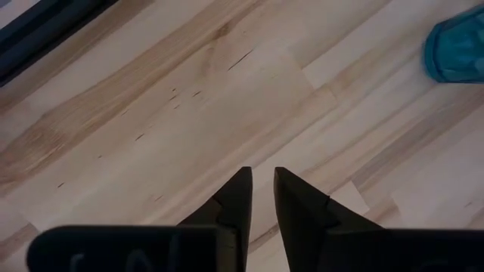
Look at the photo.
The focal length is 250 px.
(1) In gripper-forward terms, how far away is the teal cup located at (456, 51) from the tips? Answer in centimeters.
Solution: 12.4 cm.
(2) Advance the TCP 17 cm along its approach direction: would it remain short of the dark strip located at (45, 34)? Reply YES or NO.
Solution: NO.
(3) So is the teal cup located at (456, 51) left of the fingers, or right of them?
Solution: Right.
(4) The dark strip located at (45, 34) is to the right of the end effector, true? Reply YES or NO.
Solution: NO.
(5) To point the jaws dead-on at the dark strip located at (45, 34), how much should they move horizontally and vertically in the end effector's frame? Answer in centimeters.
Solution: Left: 15.4 cm and up: 6.6 cm.
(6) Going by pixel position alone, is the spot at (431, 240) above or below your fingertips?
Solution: Below.
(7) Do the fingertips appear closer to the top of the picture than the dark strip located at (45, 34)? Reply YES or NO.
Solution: NO.
